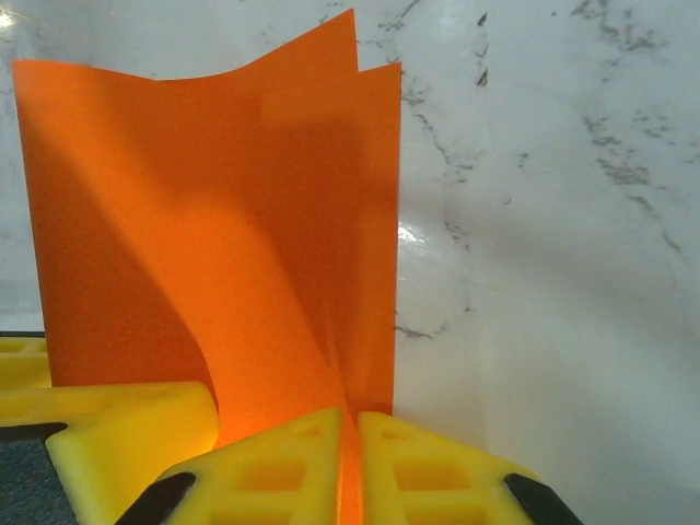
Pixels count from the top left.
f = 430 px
estimated 3D distance, the point at <591, 475> to the point at <697, 171> (centimetres) = 5
the point at <418, 271> ↔ the point at <621, 482> distance (centimetres) = 5
camera-to-point at <591, 475> distance (centimetres) = 7
Euclidean the point at <248, 398>–the point at <639, 266> (centimetres) = 9
the point at <248, 398> z-depth (centimetres) = 11
the point at <697, 171> distance from lens (centimetres) = 6
the point at <418, 271> distance from lens (centimetres) = 9
the point at <621, 482>/the point at <66, 39> closer to camera = point at <621, 482>
